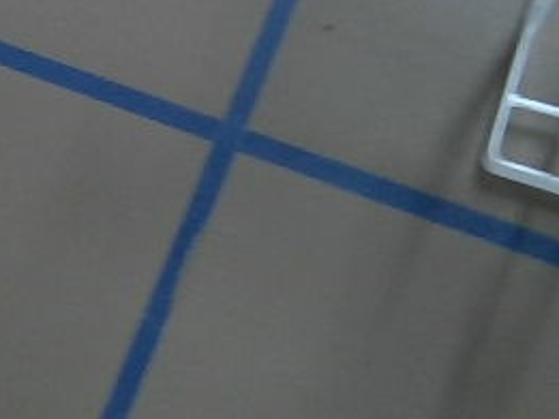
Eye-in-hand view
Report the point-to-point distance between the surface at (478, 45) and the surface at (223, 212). ~120 millimeters
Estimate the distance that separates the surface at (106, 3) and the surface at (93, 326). Best guess: 135 millimeters.
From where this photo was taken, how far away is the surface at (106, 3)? Roughly 408 millimeters from the viewpoint.
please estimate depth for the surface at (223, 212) Roughly 389 millimeters from the viewpoint.
